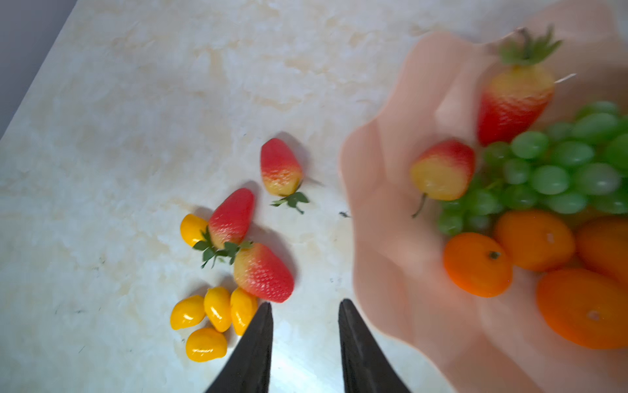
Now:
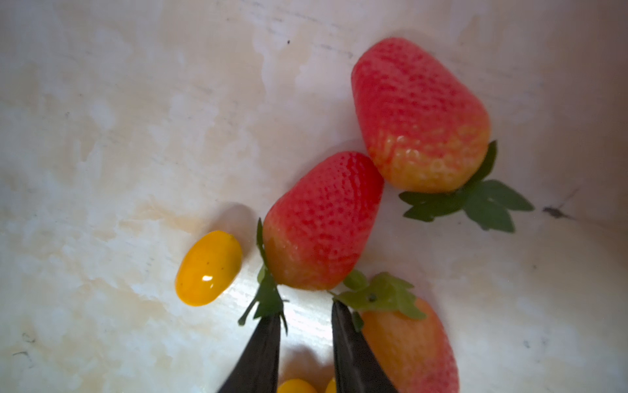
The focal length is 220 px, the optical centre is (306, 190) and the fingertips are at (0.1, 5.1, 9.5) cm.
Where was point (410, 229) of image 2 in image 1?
[283, 217]
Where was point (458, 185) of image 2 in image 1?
[286, 192]
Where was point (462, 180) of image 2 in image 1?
[288, 191]
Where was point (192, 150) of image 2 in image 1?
[199, 174]
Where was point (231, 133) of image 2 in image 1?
[216, 169]
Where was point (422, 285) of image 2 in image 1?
[287, 245]
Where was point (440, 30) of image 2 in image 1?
[301, 135]
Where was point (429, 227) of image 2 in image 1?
[291, 216]
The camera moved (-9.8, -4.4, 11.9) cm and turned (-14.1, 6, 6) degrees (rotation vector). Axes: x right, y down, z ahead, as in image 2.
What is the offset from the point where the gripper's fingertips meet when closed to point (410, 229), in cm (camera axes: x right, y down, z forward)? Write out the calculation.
Match in image 1: (283, 217)
Lens distortion: small
Without the rotation = (283, 217) rotated by (14.1, -6, -6) degrees = (259, 166)
Disparity in x = 259 - 410 = -151 px
Pixels from centre = 259 - 306 = -47 px
Depth = (focal length * move right - pixels from centre * move ahead) / disparity = (220 * (-9.8) - (-47) * 11.9) / (-151) = (-2156 - (-559.3)) / (-151) = -1596.7 / (-151) = 10.6 cm
Right of the camera: about 5.0 cm
Down from the camera: about 1.7 cm
Offset = (right, down, depth) - fingertips = (5.0, 1.7, 10.6) - (0.1, 5.1, 9.5) = (4.9, -3.4, 1.1) cm
Between the fingers? no
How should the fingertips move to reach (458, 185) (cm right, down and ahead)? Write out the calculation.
Match in image 1: (286, 192)
Lens distortion: small
Without the rotation = (286, 192) rotated by (14.1, -6, -6) degrees = (259, 140)
Disparity in x = 259 - 458 = -199 px
Pixels from centre = 259 - 306 = -47 px
Depth = (focal length * move right - pixels from centre * move ahead) / disparity = (220 * (-9.8) - (-47) * 11.9) / (-199) = (-2156 - (-559.3)) / (-199) = -1596.7 / (-199) = 8.0 cm
Right of the camera = (x - centre x) * depth / focal length = (458 - 306) * 8.0 / 220 = 5.5 cm
Down from the camera = (y - centre y) * depth / focal length = (185 - 190) * 8.0 / 220 = -0.2 cm
Offset = (right, down, depth) - fingertips = (5.5, -0.2, 8.0) - (0.1, 5.1, 9.5) = (5.4, -5.3, -1.5) cm
Between the fingers? no
